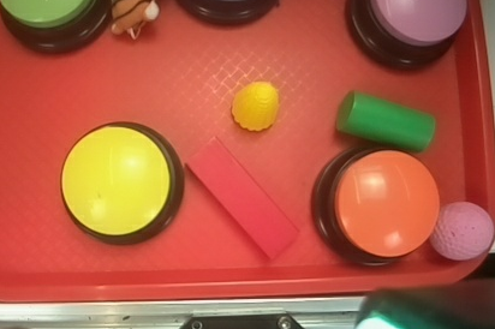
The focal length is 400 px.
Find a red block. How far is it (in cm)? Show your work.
Location: (244, 196)
Opposite edges: (200, 150), (286, 247)
Span in pixels = sqrt((286 - 200)^2 + (247 - 150)^2) = 130 px
True span ≈ 9.1 cm
Distance = focal length * true span / span in pixels = 400 * 9.1 / 130 = 28.0 cm
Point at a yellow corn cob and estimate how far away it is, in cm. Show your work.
Location: (256, 105)
Opposite edges: (255, 82), (255, 131)
Span in pixels = 131 - 82 = 49 px
True span ≈ 3.3 cm
Distance = focal length * true span / span in pixels = 400 * 3.3 / 49 = 26.9 cm
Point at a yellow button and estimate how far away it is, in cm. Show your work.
Location: (118, 181)
Opposite edges: (61, 183), (184, 183)
Span in pixels = 184 - 61 = 123 px
True span ≈ 8.1 cm
Distance = focal length * true span / span in pixels = 400 * 8.1 / 123 = 26.3 cm
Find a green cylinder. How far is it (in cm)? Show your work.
Location: (387, 120)
Opposite edges: (339, 109), (434, 135)
Span in pixels = sqrt((434 - 339)^2 + (135 - 109)^2) = 98 px
True span ≈ 6.8 cm
Distance = focal length * true span / span in pixels = 400 * 6.8 / 98 = 27.8 cm
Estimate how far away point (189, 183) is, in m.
0.289
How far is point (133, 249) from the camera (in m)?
0.288
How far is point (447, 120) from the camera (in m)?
0.297
